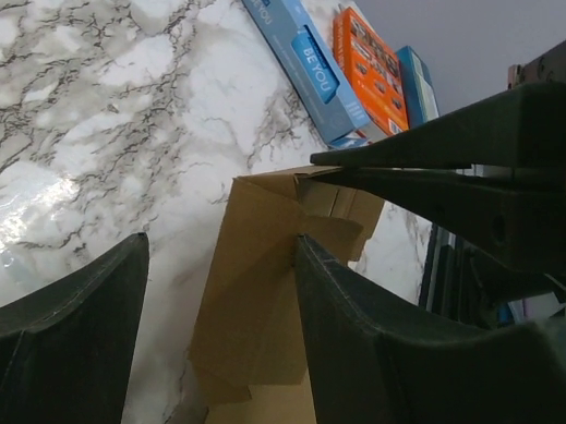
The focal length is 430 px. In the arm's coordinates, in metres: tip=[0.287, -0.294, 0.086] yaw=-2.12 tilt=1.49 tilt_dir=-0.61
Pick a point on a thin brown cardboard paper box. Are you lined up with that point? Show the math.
Thin brown cardboard paper box: pixel (249, 337)
Where the gripper would land if lowered vertically: (126, 299)
Offset right in the picture: about 0.025 m
Offset up in the picture: about -0.025 m
Picture right, in the arm's axes = (cos(yaw), sin(yaw)) = (cos(-2.12), sin(-2.12)) = (-0.522, -0.853)
Picture up, in the arm's axes = (-sin(yaw), cos(yaw)) = (0.853, -0.522)
Move = offset right * picture right + offset up * picture up = 0.025 * (-0.522, -0.853) + (-0.025) * (0.853, -0.522) = (-0.034, -0.008) m
Target = tip + move = (0.287, -0.294) + (-0.034, -0.008) = (0.253, -0.302) m
Length of the move = sqrt((-0.034)^2 + (-0.008)^2) = 0.035 m
Lined up (within 0.02 m)? 0.035 >= 0.02, so no
